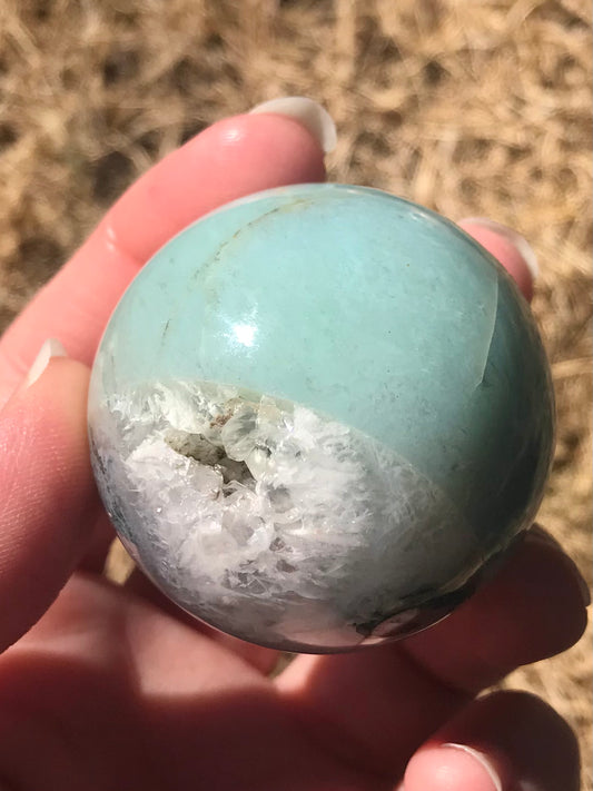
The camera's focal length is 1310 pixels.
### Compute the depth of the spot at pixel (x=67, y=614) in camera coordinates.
about 20 centimetres

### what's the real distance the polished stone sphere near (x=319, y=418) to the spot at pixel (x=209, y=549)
about 2 centimetres

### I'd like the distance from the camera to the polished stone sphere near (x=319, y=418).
about 15 centimetres

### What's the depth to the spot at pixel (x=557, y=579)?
about 20 centimetres

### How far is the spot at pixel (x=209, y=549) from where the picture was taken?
about 15 centimetres

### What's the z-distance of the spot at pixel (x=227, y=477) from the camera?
about 15 centimetres

